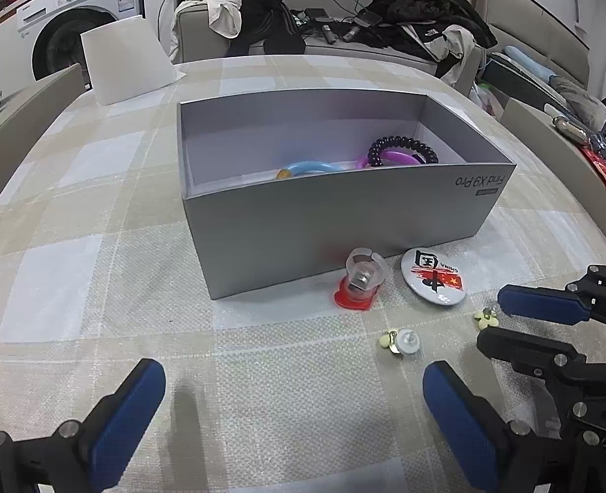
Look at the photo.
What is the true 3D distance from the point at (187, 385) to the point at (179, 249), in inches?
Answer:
3.1 in.
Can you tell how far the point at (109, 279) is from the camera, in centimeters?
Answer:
14.3 cm.
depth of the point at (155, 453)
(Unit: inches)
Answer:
3.5 in.
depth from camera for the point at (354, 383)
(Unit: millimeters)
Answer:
120 mm.
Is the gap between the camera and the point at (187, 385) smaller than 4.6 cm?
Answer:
Nope.
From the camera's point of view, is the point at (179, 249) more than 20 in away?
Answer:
Nope.
